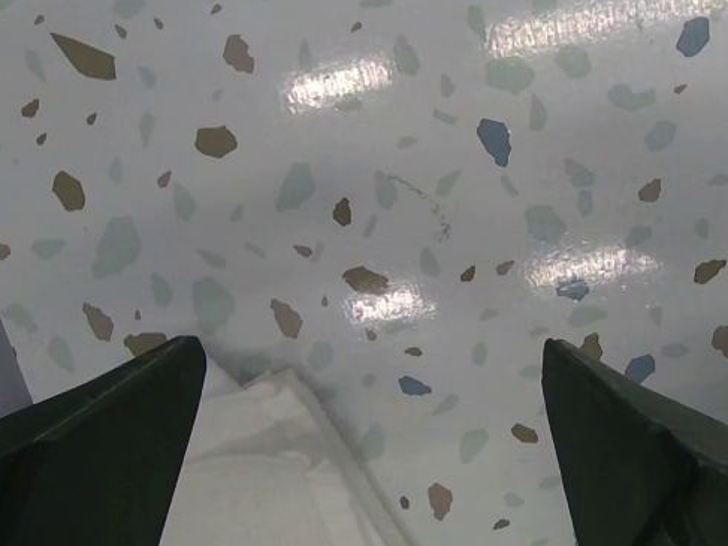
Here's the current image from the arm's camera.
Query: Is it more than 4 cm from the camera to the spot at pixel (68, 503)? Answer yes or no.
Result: yes
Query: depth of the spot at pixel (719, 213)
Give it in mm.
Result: 239
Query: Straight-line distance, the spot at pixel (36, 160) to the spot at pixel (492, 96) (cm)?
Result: 21.1
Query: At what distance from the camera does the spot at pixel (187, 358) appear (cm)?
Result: 14.0
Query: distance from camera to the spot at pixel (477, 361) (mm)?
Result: 272
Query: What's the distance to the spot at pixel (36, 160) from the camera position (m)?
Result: 0.277
